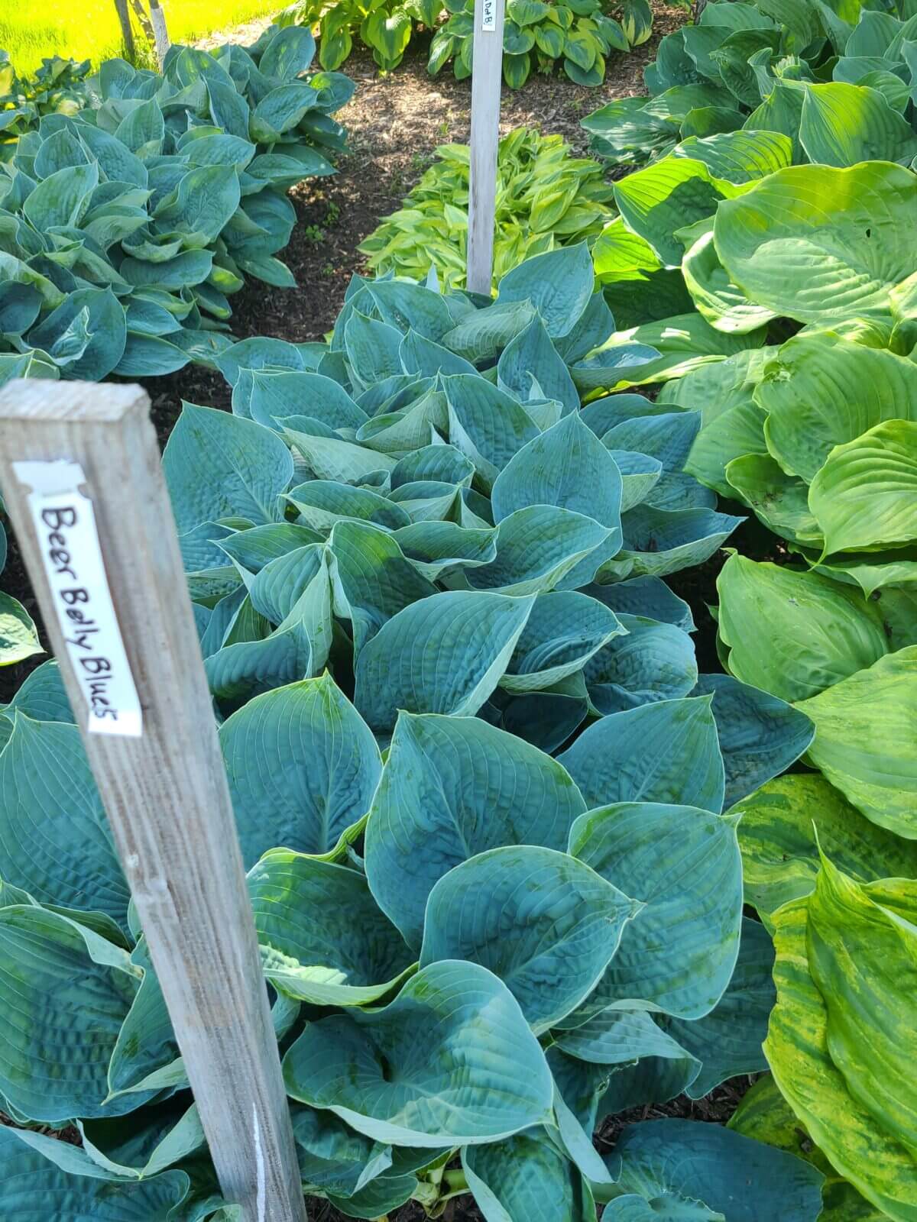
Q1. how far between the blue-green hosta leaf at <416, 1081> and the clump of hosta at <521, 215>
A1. about 8.3 ft

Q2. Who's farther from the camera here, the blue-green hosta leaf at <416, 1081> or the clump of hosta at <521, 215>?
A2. the clump of hosta

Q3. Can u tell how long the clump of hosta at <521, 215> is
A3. about 1.8 ft

